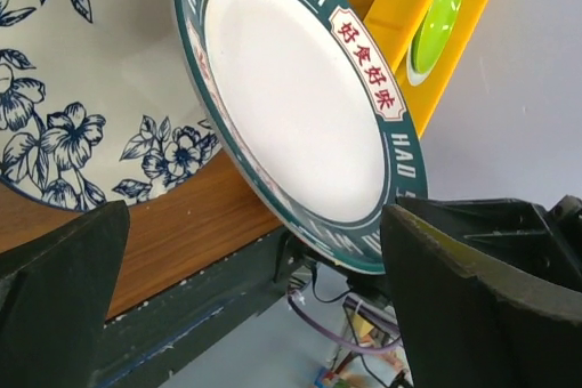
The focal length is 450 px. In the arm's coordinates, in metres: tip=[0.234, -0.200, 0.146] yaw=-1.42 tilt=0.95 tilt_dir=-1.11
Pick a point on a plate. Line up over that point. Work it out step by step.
Plate: at (296, 86)
Going straight down, the gripper lands at: (47, 98)
Offset right in the image ≈ 0.099 m
Offset up in the image ≈ -0.011 m (measured in the arm's xy plane; from this camera angle, the point appears above the landing spot)
Image right, in the arm's axes = (cos(yaw), sin(yaw)) = (cos(-1.42), sin(-1.42)) = (0.150, -0.989)
Image up, in the arm's axes = (-sin(yaw), cos(yaw)) = (0.989, 0.150)
Move = offset right · image right + offset up · image up = 0.099 · (0.150, -0.989) + (-0.011) · (0.989, 0.150) = (0.004, -0.100) m
Goal = tip + move = (0.234, -0.200) + (0.004, -0.100) = (0.238, -0.300) m
Length of the move = √(0.004² + (-0.100)²) = 0.100 m
Lined up already (within 0.02 m)? 0.100 ≥ 0.02, so no
